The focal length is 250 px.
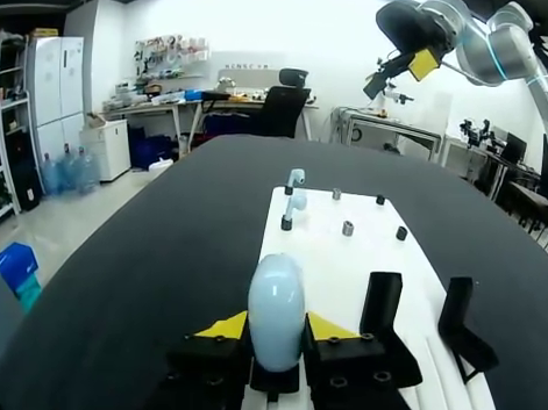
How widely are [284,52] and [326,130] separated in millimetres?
1109

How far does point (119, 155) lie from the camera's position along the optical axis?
7.575ft

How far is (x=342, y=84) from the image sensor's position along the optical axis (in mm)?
2620

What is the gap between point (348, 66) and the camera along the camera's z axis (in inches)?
99.51

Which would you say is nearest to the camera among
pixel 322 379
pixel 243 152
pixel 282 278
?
pixel 322 379

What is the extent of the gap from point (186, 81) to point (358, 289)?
334.8 cm

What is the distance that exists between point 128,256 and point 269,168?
0.903 feet

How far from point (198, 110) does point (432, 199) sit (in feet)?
8.38

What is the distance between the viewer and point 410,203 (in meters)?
0.33

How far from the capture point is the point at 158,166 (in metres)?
2.18

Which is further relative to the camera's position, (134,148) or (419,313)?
(134,148)

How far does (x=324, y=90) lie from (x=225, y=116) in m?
1.23

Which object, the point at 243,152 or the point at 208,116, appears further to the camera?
the point at 208,116

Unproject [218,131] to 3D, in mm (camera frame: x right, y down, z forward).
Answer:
(-594, -784, 2492)

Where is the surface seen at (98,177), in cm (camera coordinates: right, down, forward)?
(-188.3, -33.3, 213.5)

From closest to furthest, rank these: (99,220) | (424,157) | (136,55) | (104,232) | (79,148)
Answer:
(104,232)
(99,220)
(79,148)
(424,157)
(136,55)

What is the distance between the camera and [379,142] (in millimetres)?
2912

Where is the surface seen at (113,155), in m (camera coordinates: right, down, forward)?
(-1.722, -0.565, 2.196)

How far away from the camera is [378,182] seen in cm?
39.6

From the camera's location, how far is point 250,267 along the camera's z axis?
195 millimetres

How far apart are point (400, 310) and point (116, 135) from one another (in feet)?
9.39

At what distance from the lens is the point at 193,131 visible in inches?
99.78

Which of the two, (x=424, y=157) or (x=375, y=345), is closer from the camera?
(x=375, y=345)
